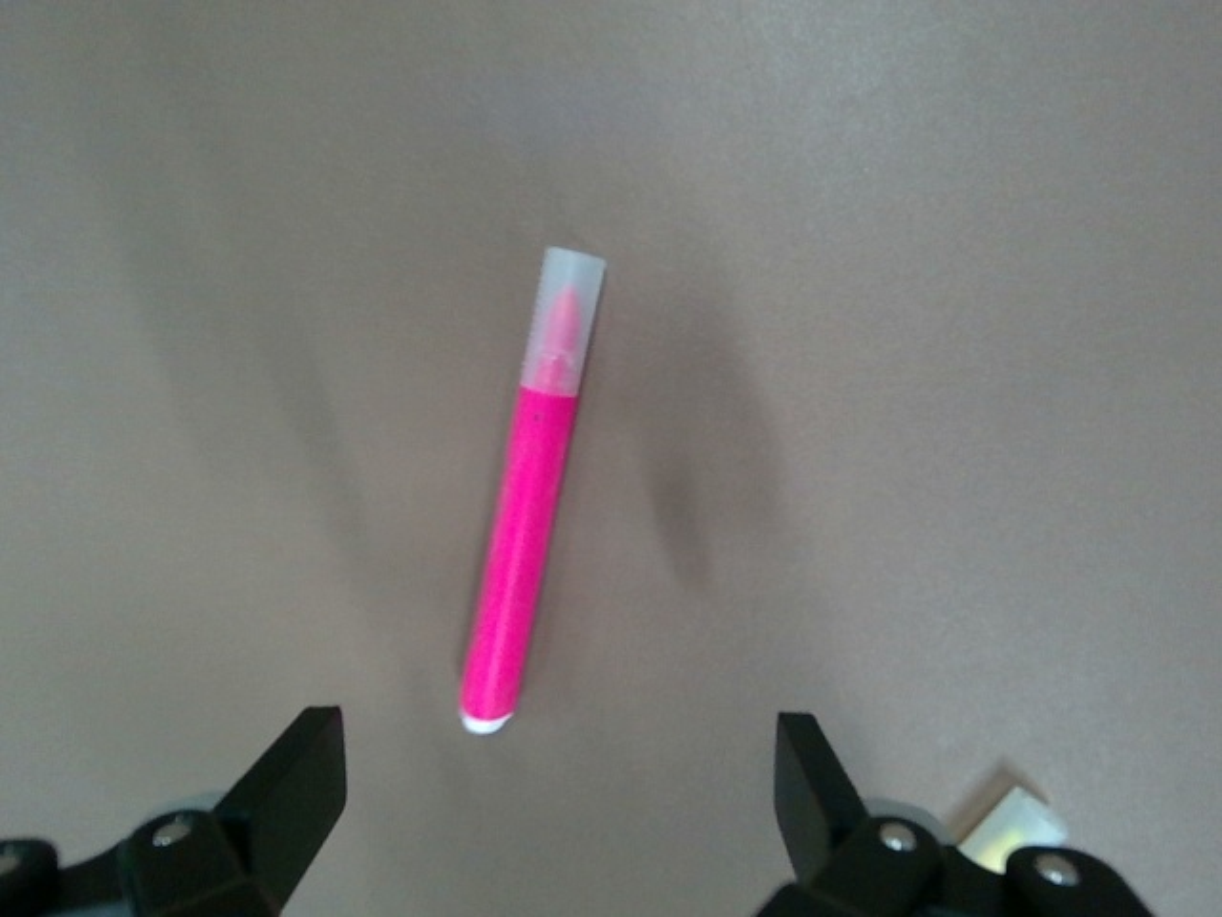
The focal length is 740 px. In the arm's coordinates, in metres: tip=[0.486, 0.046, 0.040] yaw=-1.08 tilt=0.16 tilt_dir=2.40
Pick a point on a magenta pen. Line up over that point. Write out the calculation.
Magenta pen: at (527, 501)
Spot straight below the gripper: (600, 646)
Offset right in the image ≈ -0.016 m
Offset up in the image ≈ 0.044 m
Image right, in the arm's axes = (cos(yaw), sin(yaw)) = (cos(-1.08), sin(-1.08)) = (0.471, -0.882)
Image up, in the arm's axes = (-sin(yaw), cos(yaw)) = (0.882, 0.471)
Move = offset right × image right + offset up × image up = -0.016 × (0.471, -0.882) + 0.044 × (0.882, 0.471) = (0.031, 0.035) m
Goal = tip + move = (0.486, 0.046) + (0.031, 0.035) = (0.517, 0.081) m
Distance to move = √(0.031² + 0.035²) = 0.047 m
Lined up to begin with (within 0.02 m)? 0.047 ≥ 0.02, so no
